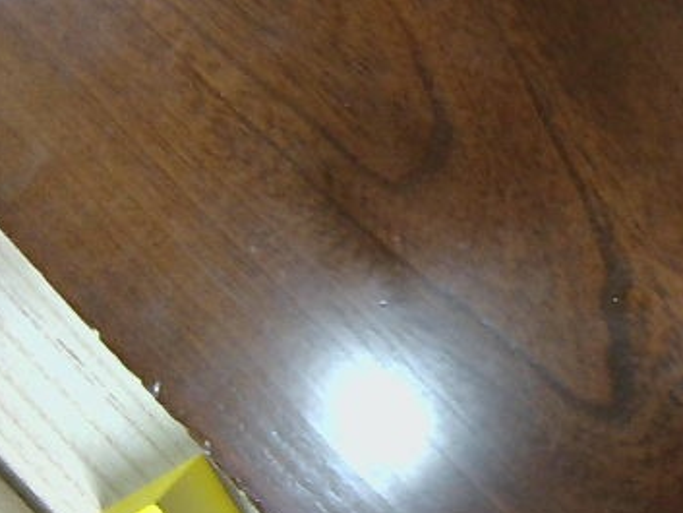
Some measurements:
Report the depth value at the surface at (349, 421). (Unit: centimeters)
27.3 cm
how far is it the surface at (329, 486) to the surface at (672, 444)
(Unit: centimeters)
10.4 cm
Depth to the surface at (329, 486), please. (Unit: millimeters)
275 mm
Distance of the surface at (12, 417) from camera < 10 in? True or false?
false
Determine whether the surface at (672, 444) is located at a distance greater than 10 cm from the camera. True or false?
true
